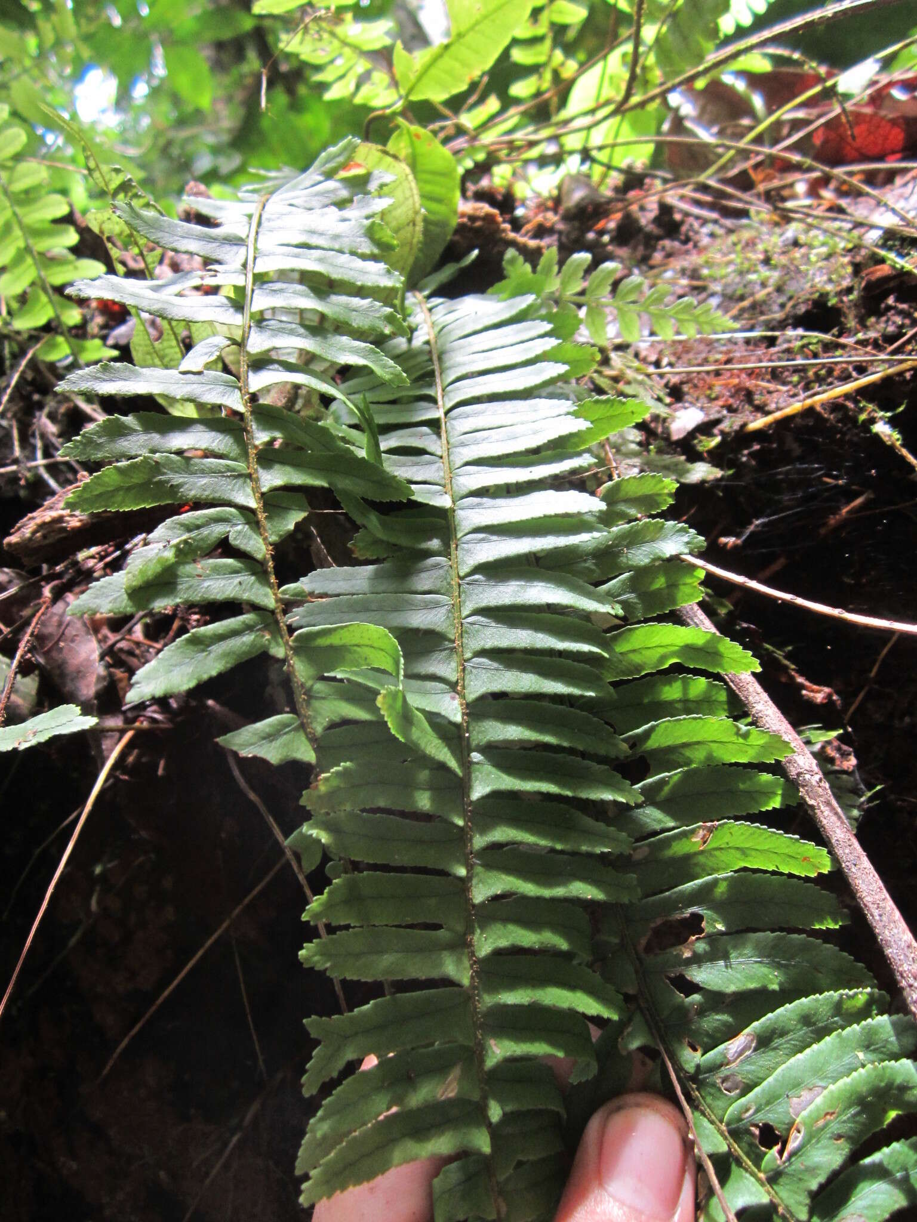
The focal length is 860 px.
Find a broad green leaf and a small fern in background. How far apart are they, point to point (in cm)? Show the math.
Broad green leaf: pixel (430, 192), depth ≈ 22.9 cm
Small fern in background: pixel (603, 301), depth ≈ 23.0 cm
Difference in the image plane ≈ 5.4 cm
Depth difference = 23.0 - 22.9 = 0.1 cm
Total distance = √(difference in the image plane² + depth difference²) = √(5.4² + 0.1²) = 5.4 cm
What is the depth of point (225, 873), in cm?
22.6
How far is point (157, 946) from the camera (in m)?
0.23
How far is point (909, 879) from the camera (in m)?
0.21
